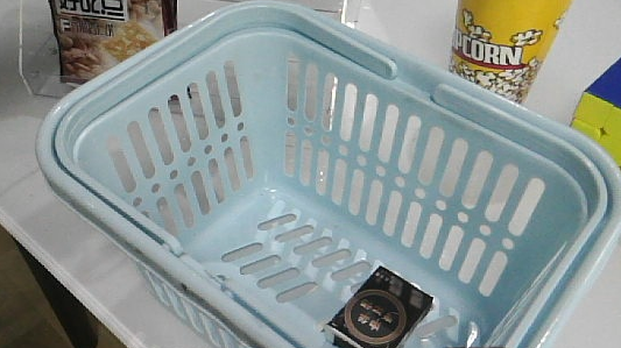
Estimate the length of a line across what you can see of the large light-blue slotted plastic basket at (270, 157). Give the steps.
Real span ≈ 26.2 cm
Edge pixels: (207, 340), (432, 67)
Span in pixels = sqrt((432 - 207)^2 + (340 - 67)^2) = 354 px
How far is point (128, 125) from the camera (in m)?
0.408
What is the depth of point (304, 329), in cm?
46.9
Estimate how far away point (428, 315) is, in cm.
48.0
